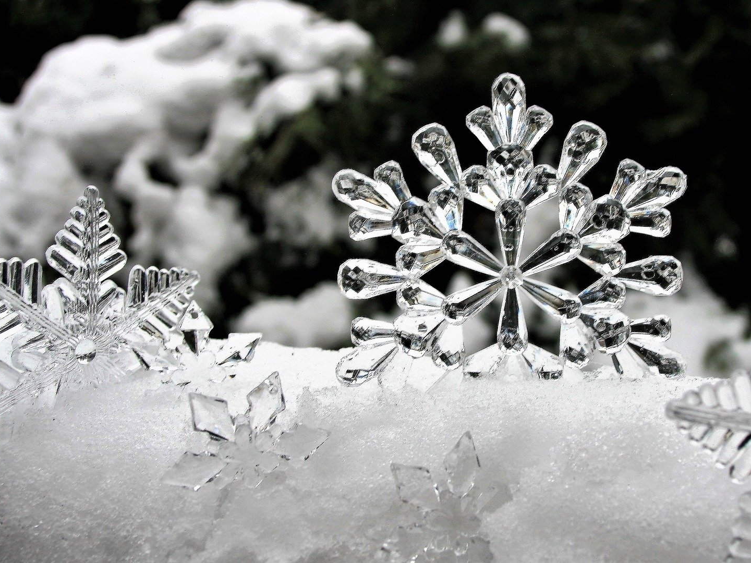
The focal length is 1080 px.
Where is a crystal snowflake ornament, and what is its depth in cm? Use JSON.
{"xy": [510, 264], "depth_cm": 30.9}
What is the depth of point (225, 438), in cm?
28.4
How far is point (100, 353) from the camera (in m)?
0.32
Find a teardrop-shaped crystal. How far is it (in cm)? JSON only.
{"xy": [508, 106], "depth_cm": 30.7}
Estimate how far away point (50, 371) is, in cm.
31.5
